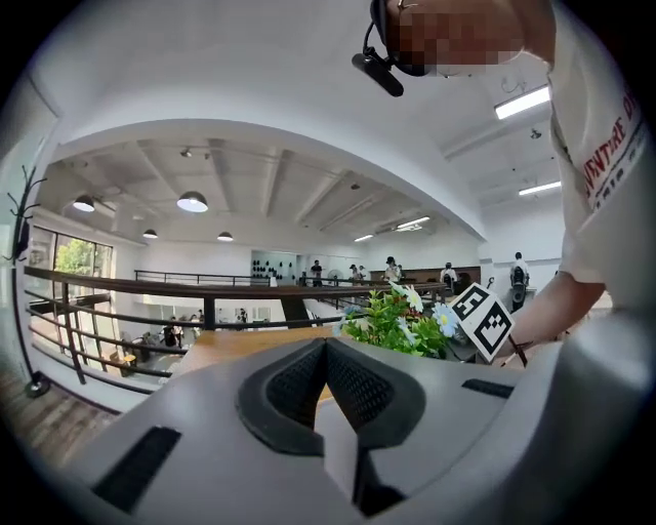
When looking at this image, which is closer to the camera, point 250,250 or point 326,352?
point 326,352

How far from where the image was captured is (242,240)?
5.426 m

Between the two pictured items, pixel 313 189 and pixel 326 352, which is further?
pixel 313 189

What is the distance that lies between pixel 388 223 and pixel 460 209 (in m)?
3.121

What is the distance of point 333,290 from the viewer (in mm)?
1049

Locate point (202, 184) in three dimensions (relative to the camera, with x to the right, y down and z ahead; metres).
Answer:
(-3.438, -2.231, 3.352)

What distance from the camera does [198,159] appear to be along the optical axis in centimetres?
247.5

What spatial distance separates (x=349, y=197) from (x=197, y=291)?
178.26 inches

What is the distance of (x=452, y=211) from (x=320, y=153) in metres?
2.232

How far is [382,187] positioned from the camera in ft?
12.310

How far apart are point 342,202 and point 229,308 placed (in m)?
5.449

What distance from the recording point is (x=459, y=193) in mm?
2322

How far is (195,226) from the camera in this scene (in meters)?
4.635

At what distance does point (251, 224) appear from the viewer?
5.557 meters

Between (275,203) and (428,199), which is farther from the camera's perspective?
(275,203)

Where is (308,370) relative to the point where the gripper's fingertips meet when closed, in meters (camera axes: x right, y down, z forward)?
(-0.019, 0.016, -0.021)

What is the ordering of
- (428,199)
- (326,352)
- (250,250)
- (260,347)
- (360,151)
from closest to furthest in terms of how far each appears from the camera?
(326,352), (260,347), (360,151), (428,199), (250,250)

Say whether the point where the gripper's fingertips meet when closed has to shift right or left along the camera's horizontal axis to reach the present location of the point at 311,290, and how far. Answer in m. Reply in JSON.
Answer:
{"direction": "left", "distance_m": 0.103}

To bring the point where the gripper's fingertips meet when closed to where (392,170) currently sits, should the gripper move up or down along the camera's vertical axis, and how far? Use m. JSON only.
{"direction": "up", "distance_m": 1.005}

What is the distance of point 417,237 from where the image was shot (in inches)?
191.33

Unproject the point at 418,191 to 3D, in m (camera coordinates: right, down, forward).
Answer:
(1.130, -0.884, 1.613)

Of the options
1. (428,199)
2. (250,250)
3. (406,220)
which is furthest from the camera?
(250,250)

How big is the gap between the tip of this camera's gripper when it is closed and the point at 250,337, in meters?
0.715

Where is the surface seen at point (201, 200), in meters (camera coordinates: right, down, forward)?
(-1.959, -1.002, 1.951)

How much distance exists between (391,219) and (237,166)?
5043 millimetres

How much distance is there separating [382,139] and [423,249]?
170.91 inches

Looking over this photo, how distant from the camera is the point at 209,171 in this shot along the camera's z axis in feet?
9.739
